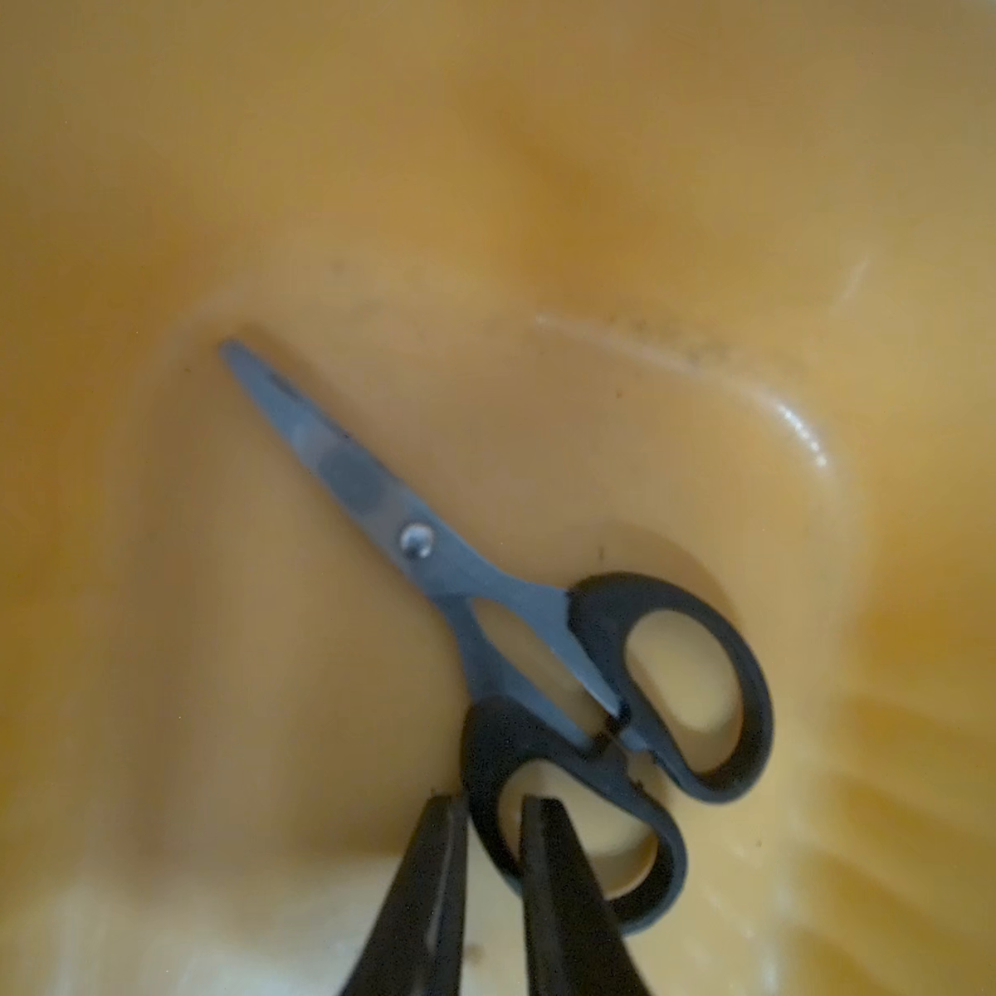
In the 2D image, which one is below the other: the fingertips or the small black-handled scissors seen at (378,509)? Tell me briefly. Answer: In the 2D image, the fingertips are below the small black-handled scissors seen at (378,509).
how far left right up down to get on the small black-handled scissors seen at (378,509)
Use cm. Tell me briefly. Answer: Slide 2.0 cm left and 4.4 cm up.
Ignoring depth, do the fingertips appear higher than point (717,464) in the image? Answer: No.
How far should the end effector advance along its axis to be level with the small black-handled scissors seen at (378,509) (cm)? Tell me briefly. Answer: 2.4 cm.
